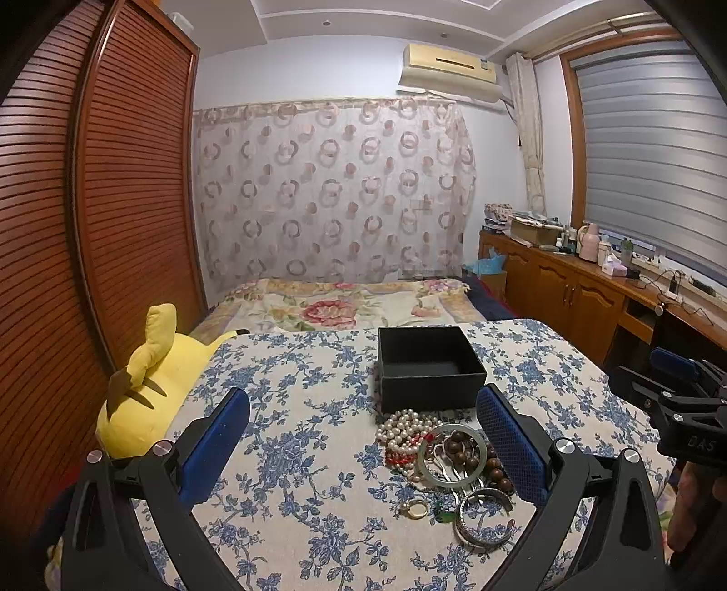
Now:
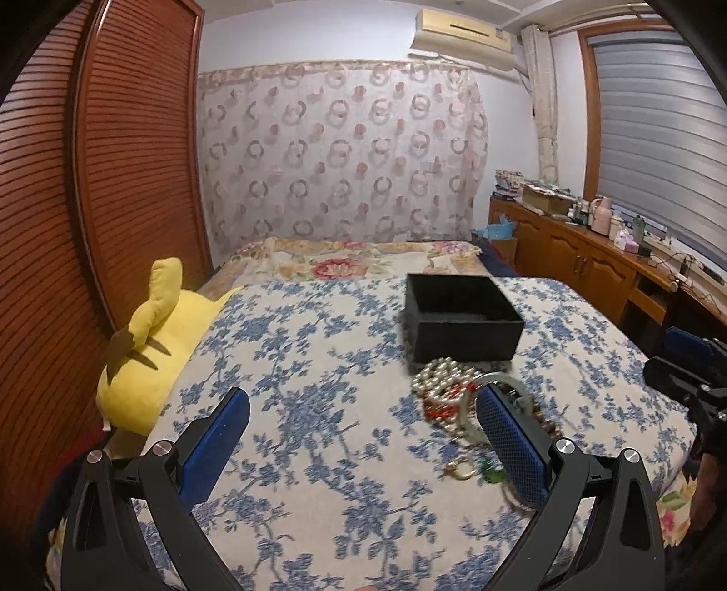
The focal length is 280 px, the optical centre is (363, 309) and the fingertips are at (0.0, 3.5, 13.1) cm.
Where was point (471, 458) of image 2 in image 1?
[425, 500]
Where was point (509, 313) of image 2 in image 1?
[474, 365]
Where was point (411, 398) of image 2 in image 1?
[376, 446]
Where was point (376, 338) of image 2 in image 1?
[349, 390]
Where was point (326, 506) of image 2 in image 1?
[295, 536]
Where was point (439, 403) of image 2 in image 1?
[398, 451]
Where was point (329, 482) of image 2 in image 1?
[298, 516]
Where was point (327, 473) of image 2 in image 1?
[297, 509]
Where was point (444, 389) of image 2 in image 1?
[405, 438]
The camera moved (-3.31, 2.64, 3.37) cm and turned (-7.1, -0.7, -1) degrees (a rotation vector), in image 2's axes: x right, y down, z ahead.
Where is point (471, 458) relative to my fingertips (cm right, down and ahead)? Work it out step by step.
In image 1: (425, 500)
Lens distortion: too large to triangulate
Depth ≈ 20.1 cm
Right of the camera ≈ 9.2 cm
Down from the camera ≈ 12.7 cm
Offset = (right, down, depth) − fingertips = (9.2, 12.7, 20.1) − (0.0, 3.5, 13.1) = (9.2, 9.2, 7.0) cm
Would closing now pinch that exact spot? no
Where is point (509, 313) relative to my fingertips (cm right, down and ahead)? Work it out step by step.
In image 1: (474, 365)
Lens distortion: too large to triangulate
Depth ≈ 31.9 cm
Right of the camera ≈ 18.5 cm
Down from the camera ≈ 0.6 cm
Offset = (right, down, depth) − fingertips = (18.5, 0.6, 31.9) − (0.0, 3.5, 13.1) = (18.5, -2.9, 18.8) cm
Would closing now pinch that exact spot? no
